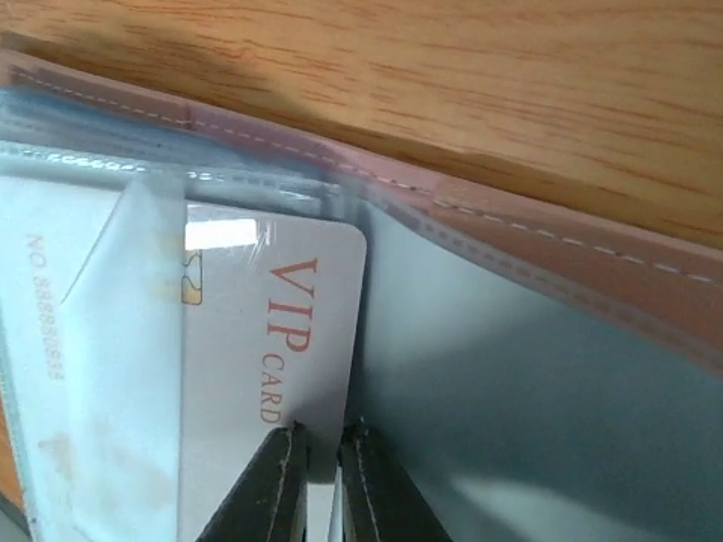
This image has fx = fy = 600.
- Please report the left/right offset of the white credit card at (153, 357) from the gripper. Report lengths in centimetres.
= left 2.8
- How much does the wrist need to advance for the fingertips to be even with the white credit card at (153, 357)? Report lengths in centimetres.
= 0.7
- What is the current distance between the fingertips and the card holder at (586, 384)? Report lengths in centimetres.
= 4.3
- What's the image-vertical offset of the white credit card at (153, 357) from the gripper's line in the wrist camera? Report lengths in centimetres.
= up 1.5
